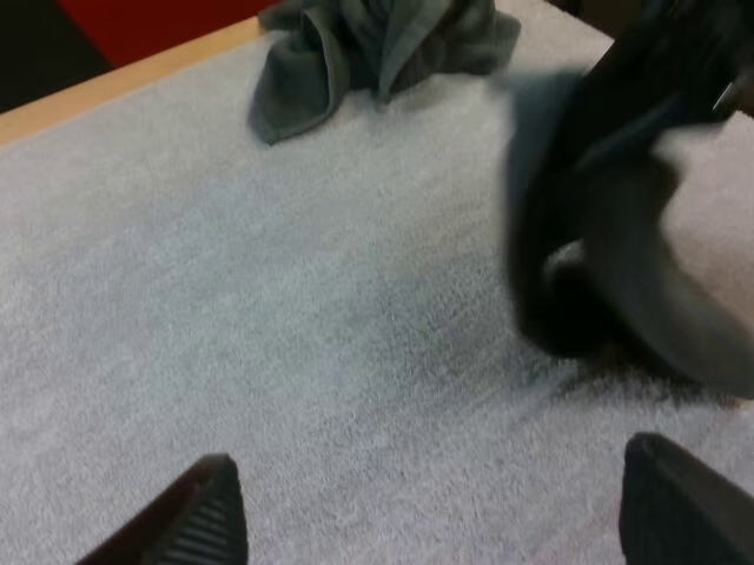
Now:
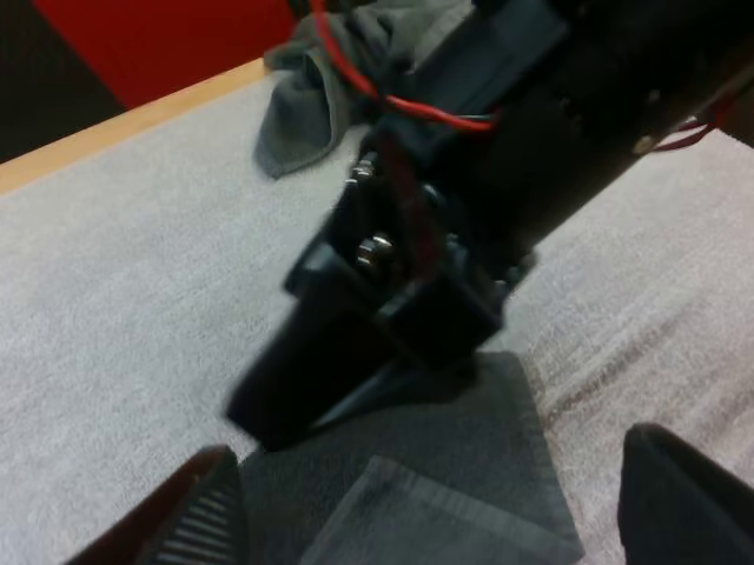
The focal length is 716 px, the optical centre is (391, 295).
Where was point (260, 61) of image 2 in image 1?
[255, 20]
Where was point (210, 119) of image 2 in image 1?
[202, 80]
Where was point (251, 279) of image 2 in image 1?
[244, 249]
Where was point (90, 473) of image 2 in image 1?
[75, 448]
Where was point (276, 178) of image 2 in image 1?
[271, 144]
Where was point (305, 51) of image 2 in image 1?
[303, 10]
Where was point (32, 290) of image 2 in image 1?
[15, 255]
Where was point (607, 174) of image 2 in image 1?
moved
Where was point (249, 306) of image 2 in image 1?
[242, 277]
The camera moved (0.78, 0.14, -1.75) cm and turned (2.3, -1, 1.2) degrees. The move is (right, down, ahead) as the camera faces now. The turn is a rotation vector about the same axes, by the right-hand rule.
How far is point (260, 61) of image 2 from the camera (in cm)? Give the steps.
In image 1: (255, 20)
Lens distortion: small
Without the rotation = (255, 20) rotated by (-2.3, 1, -1.2) degrees = (264, 56)
Parallax in y = 56 - 61 = -5 px, too small to triangulate
Depth by eye ~ 71.7 cm
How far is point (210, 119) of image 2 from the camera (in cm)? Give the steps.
In image 1: (202, 80)
Lens distortion: small
Without the rotation = (202, 80) rotated by (-2.3, 1, -1.2) degrees = (213, 116)
Parallax in x = 213 - 210 = 3 px, too small to triangulate
Depth by eye ~ 65.9 cm
